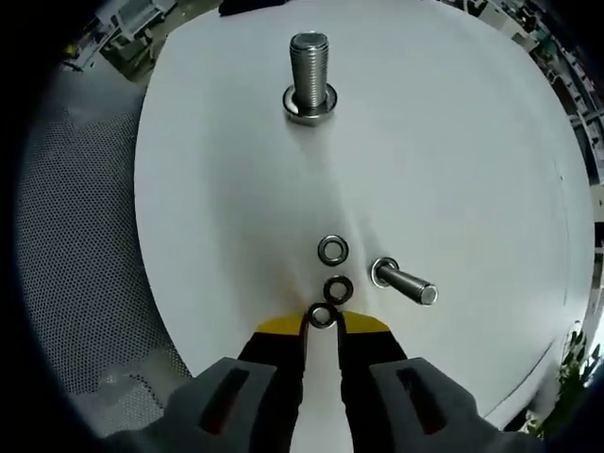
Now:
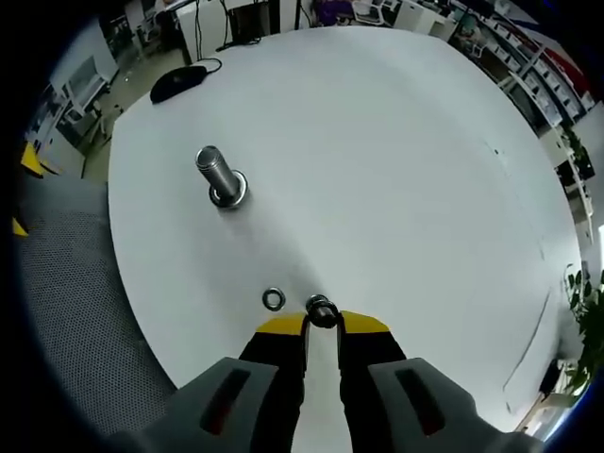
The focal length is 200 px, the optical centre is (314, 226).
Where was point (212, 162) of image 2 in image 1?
[313, 47]
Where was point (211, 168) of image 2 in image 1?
[308, 55]
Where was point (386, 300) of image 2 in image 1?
[451, 289]
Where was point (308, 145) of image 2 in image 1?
[407, 89]
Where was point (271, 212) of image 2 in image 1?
[356, 143]
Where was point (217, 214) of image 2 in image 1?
[285, 130]
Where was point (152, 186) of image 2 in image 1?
[203, 88]
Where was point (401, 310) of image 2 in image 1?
[459, 305]
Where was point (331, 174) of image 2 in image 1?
[430, 127]
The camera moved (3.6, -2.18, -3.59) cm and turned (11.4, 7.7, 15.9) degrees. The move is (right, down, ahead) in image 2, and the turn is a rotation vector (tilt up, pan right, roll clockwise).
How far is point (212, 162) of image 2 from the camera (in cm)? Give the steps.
Match in image 1: (313, 47)
Lens distortion: too large to triangulate
Estimated depth ≈ 11.2 cm
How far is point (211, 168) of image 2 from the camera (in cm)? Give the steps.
Match in image 1: (308, 55)
Lens distortion: too large to triangulate
Estimated depth ≈ 11.5 cm
